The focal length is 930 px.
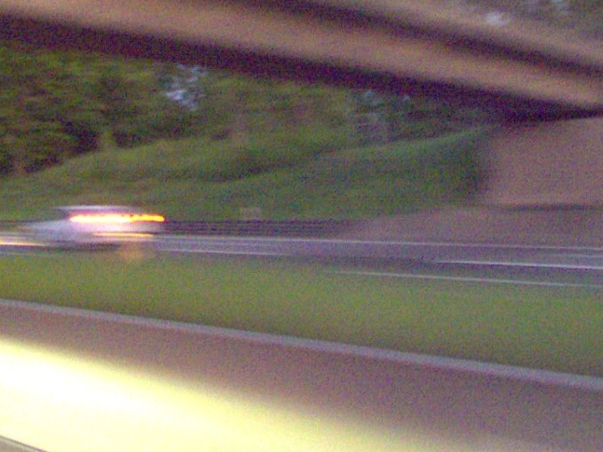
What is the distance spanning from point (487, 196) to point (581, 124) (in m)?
5.15

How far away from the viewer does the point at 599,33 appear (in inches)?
1123

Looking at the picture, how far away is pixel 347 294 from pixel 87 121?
236 feet

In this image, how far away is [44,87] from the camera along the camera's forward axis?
82438 mm

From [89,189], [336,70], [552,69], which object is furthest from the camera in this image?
[89,189]

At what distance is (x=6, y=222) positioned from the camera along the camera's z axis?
64.1m

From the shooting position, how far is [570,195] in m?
32.3

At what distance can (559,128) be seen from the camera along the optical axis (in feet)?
107

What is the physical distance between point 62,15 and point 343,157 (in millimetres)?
32830

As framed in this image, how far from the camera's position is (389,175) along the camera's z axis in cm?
4298

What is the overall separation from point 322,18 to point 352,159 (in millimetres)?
27856

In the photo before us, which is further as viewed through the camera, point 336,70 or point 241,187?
point 241,187

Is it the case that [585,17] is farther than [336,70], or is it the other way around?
[585,17]

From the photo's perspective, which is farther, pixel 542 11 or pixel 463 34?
pixel 542 11

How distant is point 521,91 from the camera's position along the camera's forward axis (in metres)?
27.9

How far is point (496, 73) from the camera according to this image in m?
27.1

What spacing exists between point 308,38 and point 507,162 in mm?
14611

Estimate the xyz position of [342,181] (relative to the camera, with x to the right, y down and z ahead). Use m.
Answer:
(2.10, -2.11, 45.44)

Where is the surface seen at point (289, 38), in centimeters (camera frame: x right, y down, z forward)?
(-22, -420, 2159)

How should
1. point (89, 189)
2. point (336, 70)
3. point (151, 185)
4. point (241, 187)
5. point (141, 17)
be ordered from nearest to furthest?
point (141, 17) → point (336, 70) → point (241, 187) → point (151, 185) → point (89, 189)

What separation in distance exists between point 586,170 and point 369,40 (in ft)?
39.8

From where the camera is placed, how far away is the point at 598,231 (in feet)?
97.6

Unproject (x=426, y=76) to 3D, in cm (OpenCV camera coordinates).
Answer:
(343, -393, 2498)
